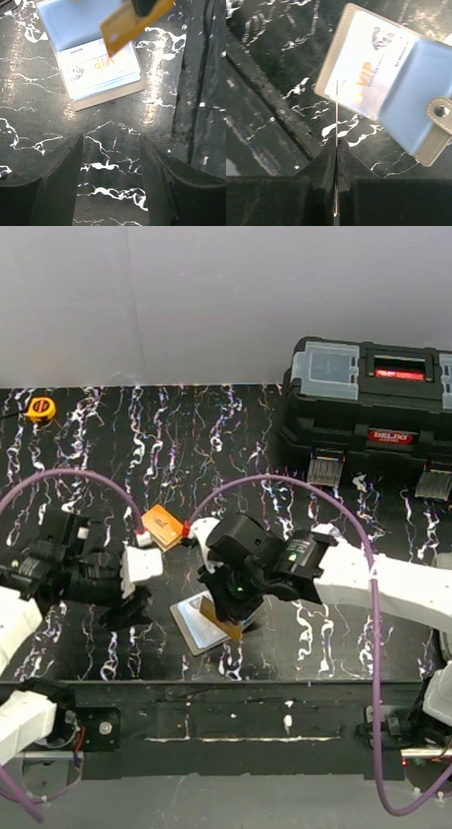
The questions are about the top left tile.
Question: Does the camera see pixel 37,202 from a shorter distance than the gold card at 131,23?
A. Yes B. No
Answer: A

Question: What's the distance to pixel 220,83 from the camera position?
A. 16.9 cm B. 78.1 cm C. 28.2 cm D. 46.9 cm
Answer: C

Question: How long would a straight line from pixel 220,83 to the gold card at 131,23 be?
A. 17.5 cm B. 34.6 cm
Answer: A

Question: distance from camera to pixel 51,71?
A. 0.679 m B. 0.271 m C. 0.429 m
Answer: B

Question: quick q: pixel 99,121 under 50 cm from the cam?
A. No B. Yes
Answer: B

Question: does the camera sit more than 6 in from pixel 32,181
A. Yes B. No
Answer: B

